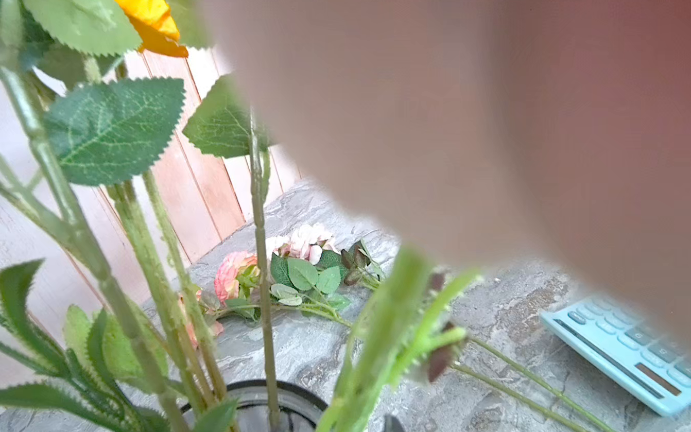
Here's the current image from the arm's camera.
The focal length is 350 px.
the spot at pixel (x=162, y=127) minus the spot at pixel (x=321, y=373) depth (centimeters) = -26.9
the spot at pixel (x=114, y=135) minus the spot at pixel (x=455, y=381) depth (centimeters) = -24.9
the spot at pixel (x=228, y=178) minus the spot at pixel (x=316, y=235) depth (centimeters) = 13.6
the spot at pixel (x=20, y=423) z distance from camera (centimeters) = 38.4
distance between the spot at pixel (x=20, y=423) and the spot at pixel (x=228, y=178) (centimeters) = 41.4
